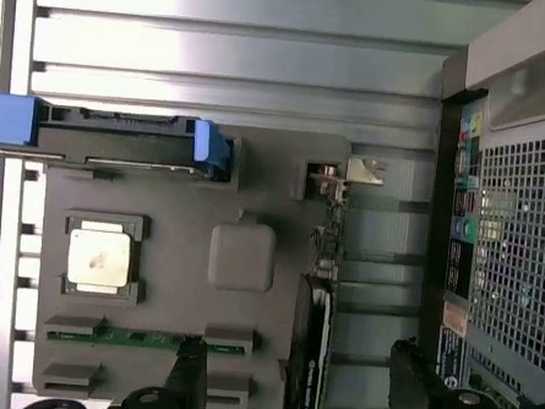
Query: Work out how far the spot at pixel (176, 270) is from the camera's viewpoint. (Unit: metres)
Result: Roughly 0.353 metres.
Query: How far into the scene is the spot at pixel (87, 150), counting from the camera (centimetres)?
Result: Roughly 20.1 centimetres.
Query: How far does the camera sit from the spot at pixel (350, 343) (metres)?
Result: Roughly 0.364 metres.
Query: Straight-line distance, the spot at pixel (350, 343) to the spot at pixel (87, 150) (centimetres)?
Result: Roughly 24.8 centimetres.
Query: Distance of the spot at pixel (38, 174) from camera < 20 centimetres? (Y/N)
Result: N.
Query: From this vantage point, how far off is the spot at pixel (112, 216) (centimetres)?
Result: Roughly 33.8 centimetres.
